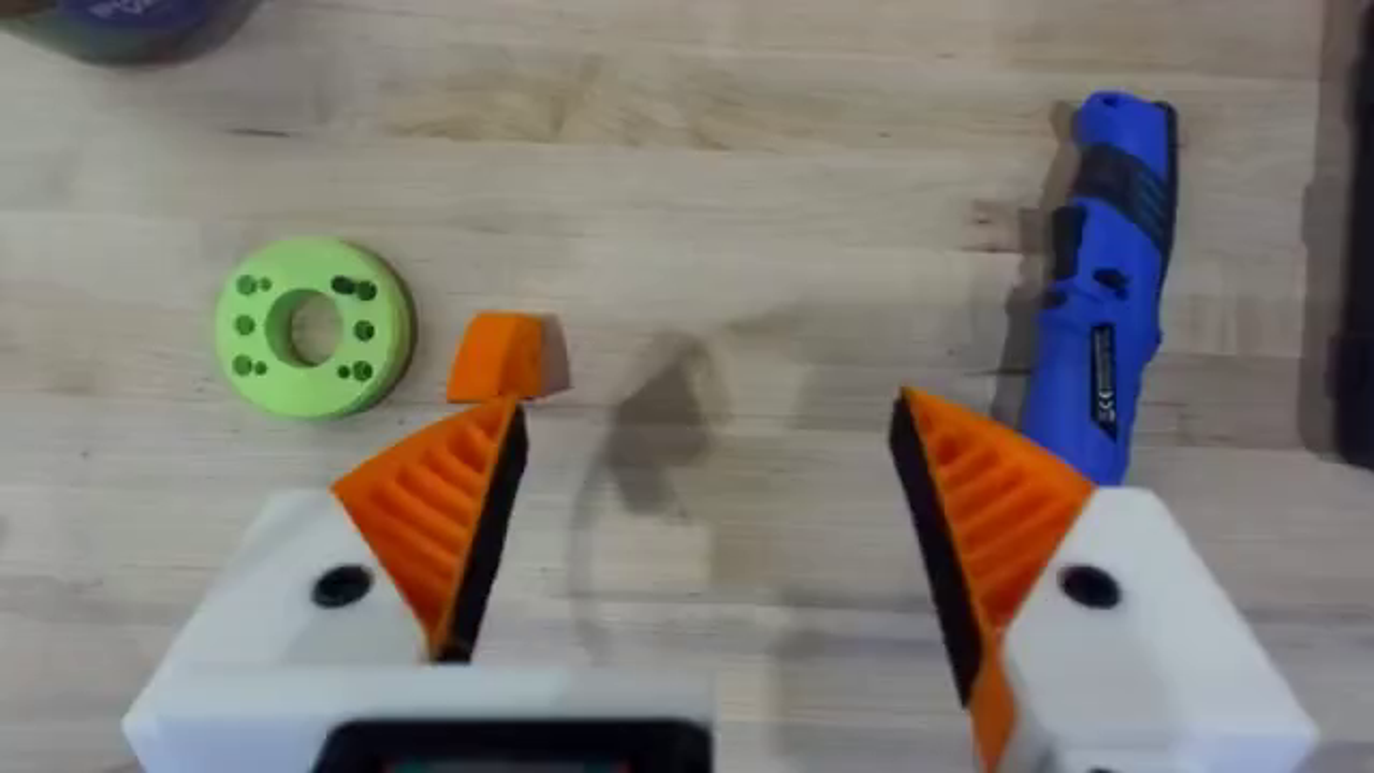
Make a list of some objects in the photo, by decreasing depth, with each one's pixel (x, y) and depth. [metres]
1. green plastic ring: [254, 308]; 0.373 m
2. blue cordless screwdriver: [1100, 325]; 0.347 m
3. small orange block: [501, 353]; 0.316 m

